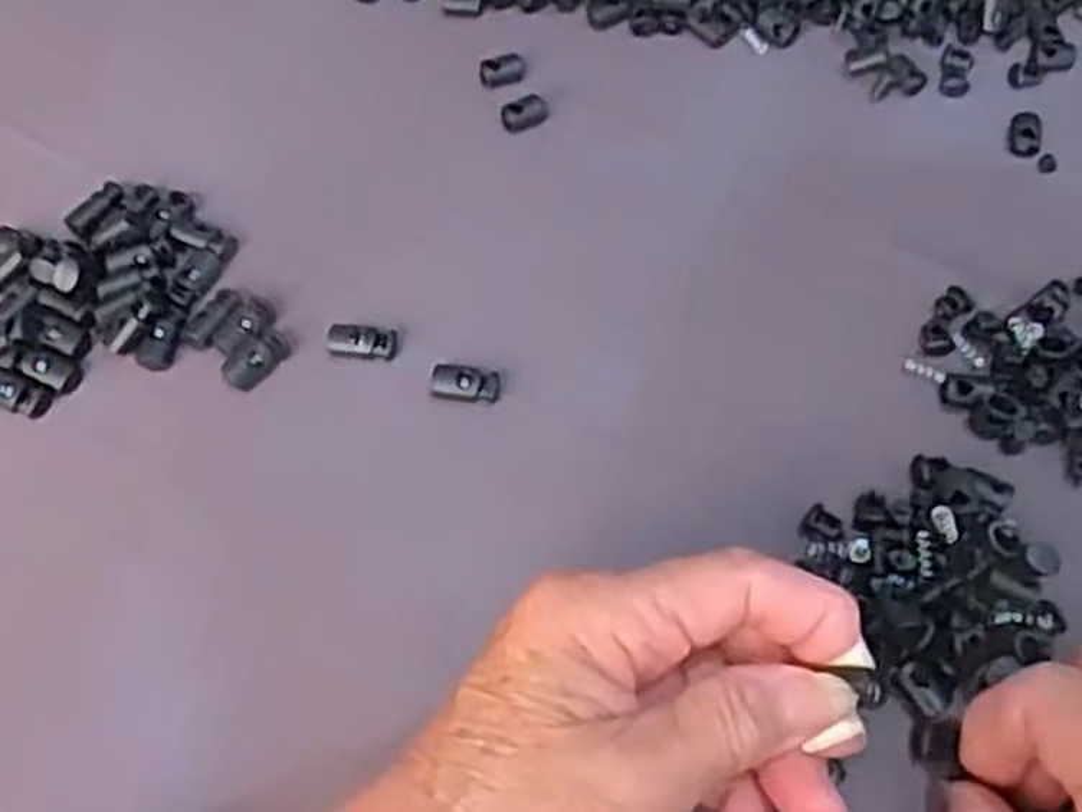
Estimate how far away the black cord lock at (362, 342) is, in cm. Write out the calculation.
Opposite edges: (326, 338), (399, 345)
Actual size ~ 2.3 cm
Size in pixels = sqrt((399 - 326)**2 + (345 - 338)**2) = 73 px
Focal length ~ 1150 px
Depth = focal length * actual size / size in pixels = 1150 * 2.3 / 73 = 36.2 cm
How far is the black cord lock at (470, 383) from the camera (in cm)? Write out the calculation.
Opposite edges: (430, 379), (501, 387)
Actual size ~ 2.2 cm
Size in pixels = sqrt((501 - 430)**2 + (387 - 379)**2) = 71 px
Depth = focal length * actual size / size in pixels = 1150 * 2.2 / 71 = 35.6 cm
